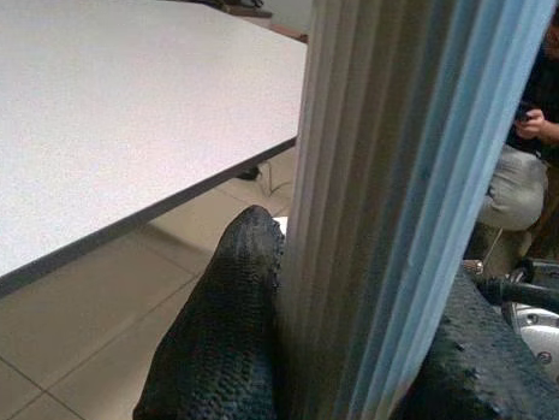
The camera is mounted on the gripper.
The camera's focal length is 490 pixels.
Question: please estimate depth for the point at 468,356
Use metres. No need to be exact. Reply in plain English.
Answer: The estimated depth of the point at 468,356 from the camera is 0.06m.

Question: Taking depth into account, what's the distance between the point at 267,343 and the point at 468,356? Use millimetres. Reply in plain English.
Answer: The Euclidean distance from the point at 267,343 to the point at 468,356 measures 25mm.

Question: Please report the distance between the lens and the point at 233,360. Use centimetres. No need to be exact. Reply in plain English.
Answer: The camera sees the point at 233,360 at a depth of 6cm.

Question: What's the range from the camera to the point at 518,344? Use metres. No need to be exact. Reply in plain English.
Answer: The camera is separated from the point at 518,344 by 0.06m.

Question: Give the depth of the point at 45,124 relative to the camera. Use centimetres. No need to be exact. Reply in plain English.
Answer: Along the camera's viewing axis, the point at 45,124 is 46cm out.

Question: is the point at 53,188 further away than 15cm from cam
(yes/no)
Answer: Yes.

